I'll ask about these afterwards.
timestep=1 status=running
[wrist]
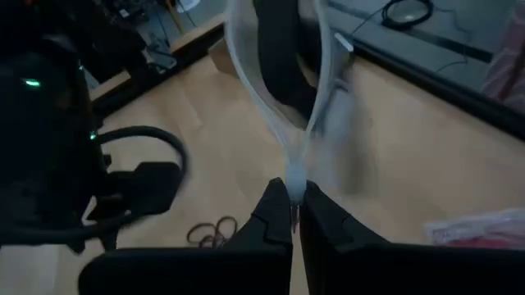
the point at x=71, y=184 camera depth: 20 cm
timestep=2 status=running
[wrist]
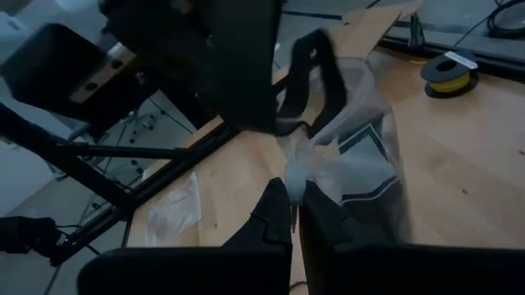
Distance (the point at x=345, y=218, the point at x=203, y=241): 44 cm
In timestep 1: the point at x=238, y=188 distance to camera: 38 cm
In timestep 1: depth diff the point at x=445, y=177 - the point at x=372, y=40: -130 cm
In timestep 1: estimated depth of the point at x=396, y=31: 158 cm
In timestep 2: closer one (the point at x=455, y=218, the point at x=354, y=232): the point at x=354, y=232
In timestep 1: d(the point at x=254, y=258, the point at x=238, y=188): 35 cm
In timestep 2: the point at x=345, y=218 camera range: 7 cm
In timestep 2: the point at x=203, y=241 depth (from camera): 46 cm
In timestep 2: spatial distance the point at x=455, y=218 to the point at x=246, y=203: 30 cm
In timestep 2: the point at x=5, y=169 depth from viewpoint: 368 cm
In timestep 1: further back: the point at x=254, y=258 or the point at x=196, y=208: the point at x=196, y=208
